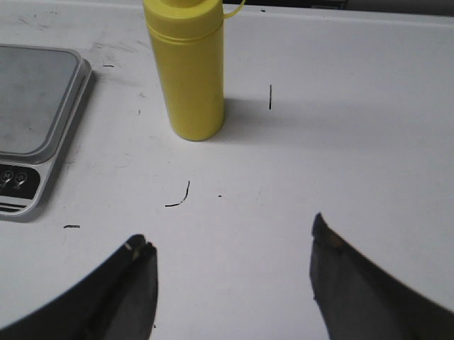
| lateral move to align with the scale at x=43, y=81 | left by 0.202 m |
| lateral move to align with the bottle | left by 0.033 m |
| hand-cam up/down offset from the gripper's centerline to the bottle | up by 0.073 m |
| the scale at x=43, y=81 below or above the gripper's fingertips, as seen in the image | above |
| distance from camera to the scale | 0.383 m |
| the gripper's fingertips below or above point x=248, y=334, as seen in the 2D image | above |
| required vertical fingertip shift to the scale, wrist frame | up by 0.019 m |
